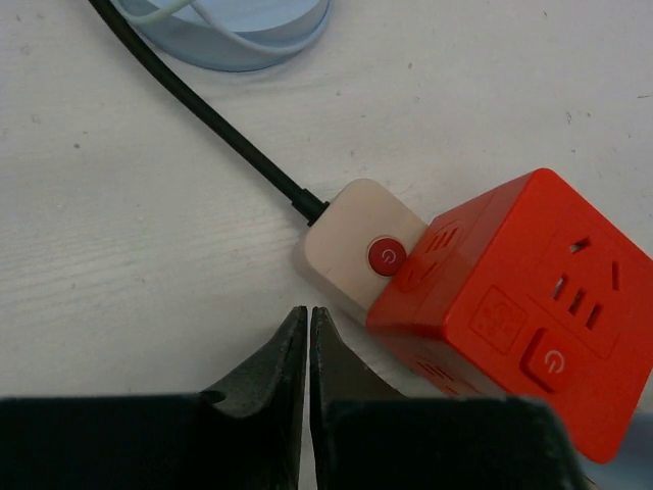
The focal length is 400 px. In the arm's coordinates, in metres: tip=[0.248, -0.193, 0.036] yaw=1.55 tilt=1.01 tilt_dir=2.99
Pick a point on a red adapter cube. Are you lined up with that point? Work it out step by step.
Red adapter cube: pixel (522, 295)
Going straight down, the gripper lands at: (299, 313)
Error right in the picture ≈ 0.045 m
Error up in the picture ≈ 0.005 m
Picture right, in the arm's axes = (cos(yaw), sin(yaw)) = (cos(1.55), sin(1.55)) = (0.021, 1.000)
Picture up, in the arm's axes = (-sin(yaw), cos(yaw)) = (-1.000, 0.021)
Move = error right × picture right + error up × picture up = 0.045 × (0.021, 1.000) + 0.005 × (-1.000, 0.021) = (-0.004, 0.045) m
Target = tip + move = (0.248, -0.193) + (-0.004, 0.045) = (0.244, -0.148) m
Length of the move = √((-0.004)² + 0.045²) = 0.045 m
Lined up (within 0.02 m)? 0.045 ≥ 0.02, so no
